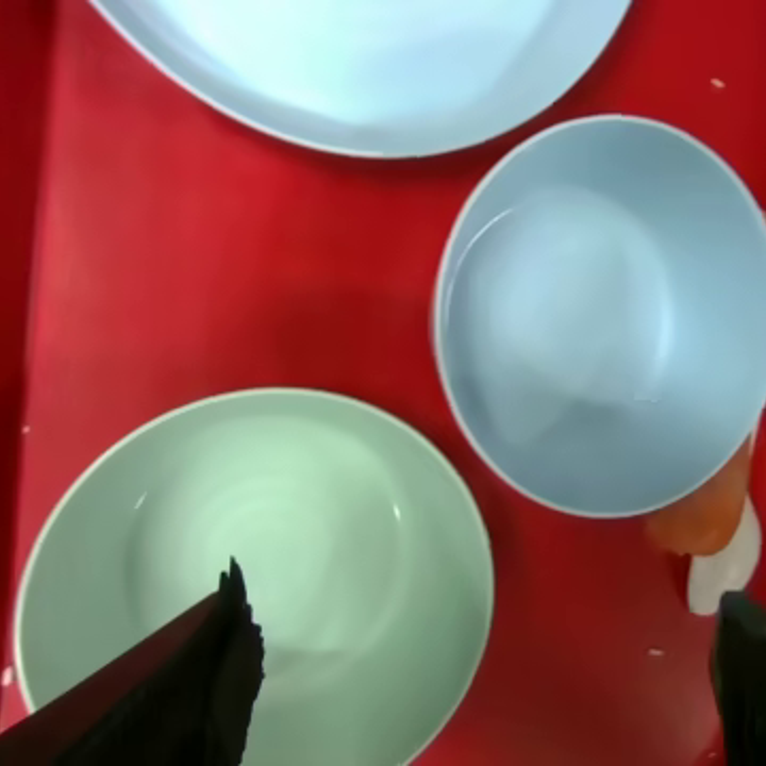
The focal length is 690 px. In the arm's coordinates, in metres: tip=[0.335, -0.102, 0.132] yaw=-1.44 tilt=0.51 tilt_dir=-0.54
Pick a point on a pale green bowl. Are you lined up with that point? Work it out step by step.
Pale green bowl: at (279, 477)
Where the gripper would land: (340, 462)
Offset right in the image ≈ -0.019 m
Offset up in the image ≈ -0.005 m
Image right, in the arm's axes = (cos(yaw), sin(yaw)) = (cos(-1.44), sin(-1.44)) = (0.130, -0.991)
Image up, in the arm's axes = (-sin(yaw), cos(yaw)) = (0.991, 0.130)
Move = offset right × image right + offset up × image up = -0.019 × (0.130, -0.991) + (-0.005) × (0.991, 0.130) = (-0.007, 0.018) m
Goal = tip + move = (0.335, -0.102) + (-0.007, 0.018) = (0.328, -0.084) m
Distance to move = √((-0.007)² + 0.018²) = 0.019 m
Lined up (within 0.02 m)? 0.019 < 0.02, so yes
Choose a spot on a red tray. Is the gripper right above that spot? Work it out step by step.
Red tray: at (190, 254)
Where the gripper would land: (340, 462)
Offset right in the image ≈ -0.045 m
Offset up in the image ≈ 0.065 m
Image right, in the arm's axes = (cos(yaw), sin(yaw)) = (cos(-1.44), sin(-1.44)) = (0.130, -0.991)
Image up, in the arm's axes = (-sin(yaw), cos(yaw)) = (0.991, 0.130)
Move = offset right × image right + offset up × image up = -0.045 × (0.130, -0.991) + 0.065 × (0.991, 0.130) = (0.059, 0.053) m
Goal = tip + move = (0.335, -0.102) + (0.059, 0.053) = (0.394, -0.049) m
Distance to move = √(0.059² + 0.053²) = 0.079 m
Lined up (within 0.02 m)? 0.079 ≥ 0.02, so no
